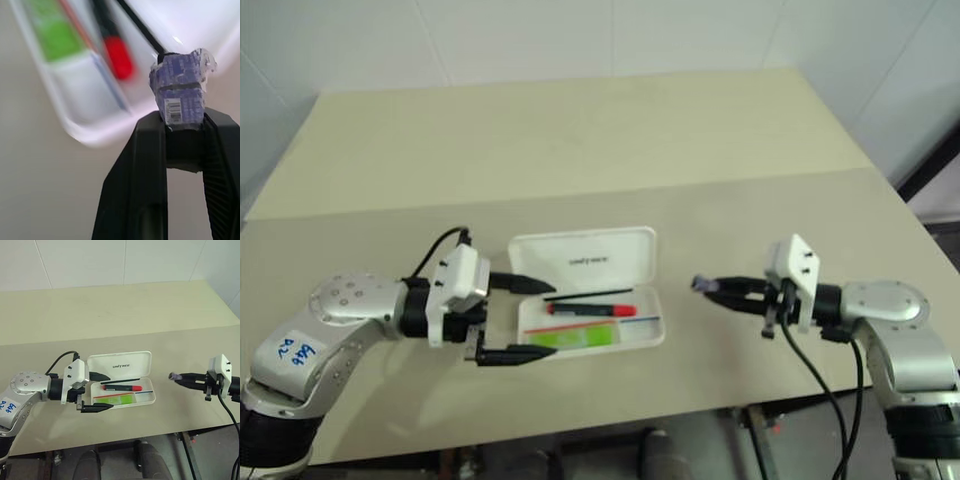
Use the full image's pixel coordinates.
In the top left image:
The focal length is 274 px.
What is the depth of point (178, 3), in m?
0.21
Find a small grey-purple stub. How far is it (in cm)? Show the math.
Position in the image: (181, 88)
Endpoints: (169, 126), (187, 54)
Span in the image = sqrt((187 - 169)**2 + (126 - 54)**2) = 74 px
Physical span ~ 2.4 cm
Distance = focal length * physical span / span in the image = 274 * 2.4 / 74 = 8.9 cm
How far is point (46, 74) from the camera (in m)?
0.20
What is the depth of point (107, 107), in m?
0.20
